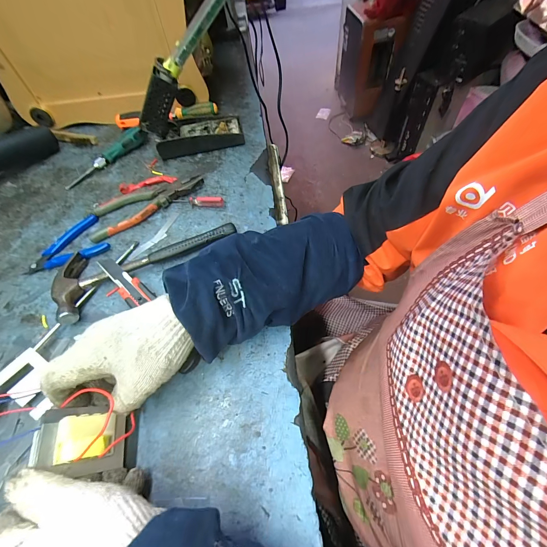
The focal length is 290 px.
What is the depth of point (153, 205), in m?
0.458
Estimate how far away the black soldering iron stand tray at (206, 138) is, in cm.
54.7
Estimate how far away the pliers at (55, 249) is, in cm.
43.1
